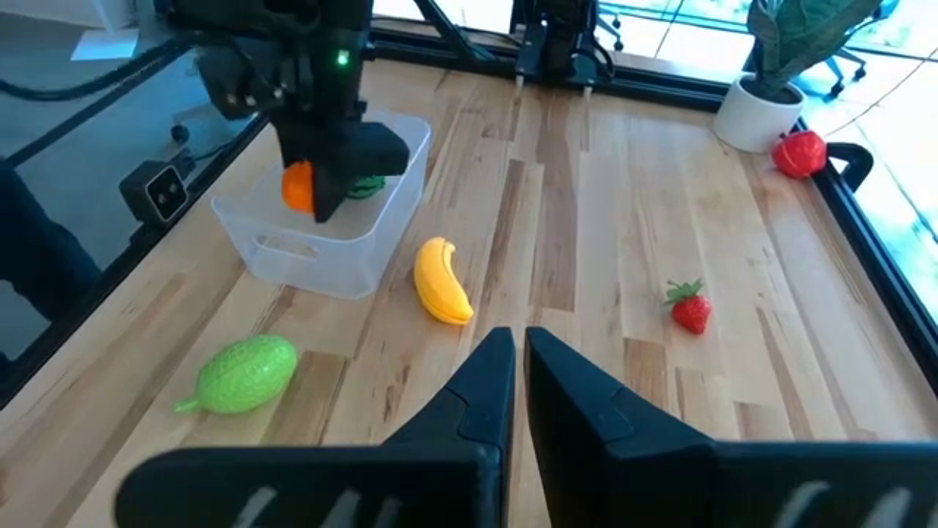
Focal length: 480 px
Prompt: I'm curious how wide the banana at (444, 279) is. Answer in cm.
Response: It measures about 3.6 cm.

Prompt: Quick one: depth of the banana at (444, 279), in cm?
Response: The depth is 41.5 cm.

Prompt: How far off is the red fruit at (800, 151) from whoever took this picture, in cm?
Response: It's 61.4 cm away.

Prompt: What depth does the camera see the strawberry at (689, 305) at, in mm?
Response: Maybe 433 mm.

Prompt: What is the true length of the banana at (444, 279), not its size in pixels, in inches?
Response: Roughly 3.3 in.

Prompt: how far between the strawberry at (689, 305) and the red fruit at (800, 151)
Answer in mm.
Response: 346 mm

